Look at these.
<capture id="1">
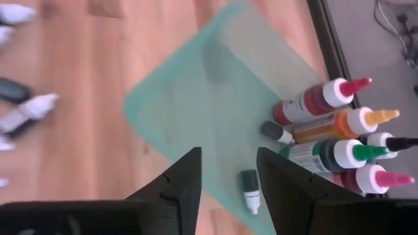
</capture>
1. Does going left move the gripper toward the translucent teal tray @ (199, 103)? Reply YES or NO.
YES.
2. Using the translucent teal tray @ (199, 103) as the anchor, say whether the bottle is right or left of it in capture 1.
right
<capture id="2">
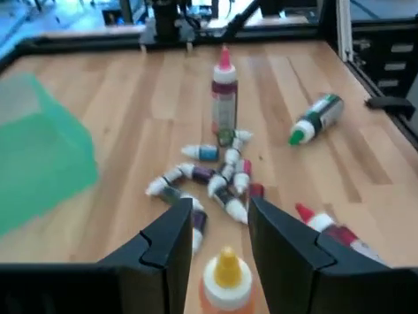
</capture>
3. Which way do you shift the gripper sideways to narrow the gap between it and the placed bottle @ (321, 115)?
right
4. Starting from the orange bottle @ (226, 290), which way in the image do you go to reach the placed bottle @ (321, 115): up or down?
up
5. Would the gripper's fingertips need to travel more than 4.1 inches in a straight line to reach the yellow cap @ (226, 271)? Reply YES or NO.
NO.
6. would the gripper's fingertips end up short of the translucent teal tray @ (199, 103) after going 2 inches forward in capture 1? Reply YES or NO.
YES.
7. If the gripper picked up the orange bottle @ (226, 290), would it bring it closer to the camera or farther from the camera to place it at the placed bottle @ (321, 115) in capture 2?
farther
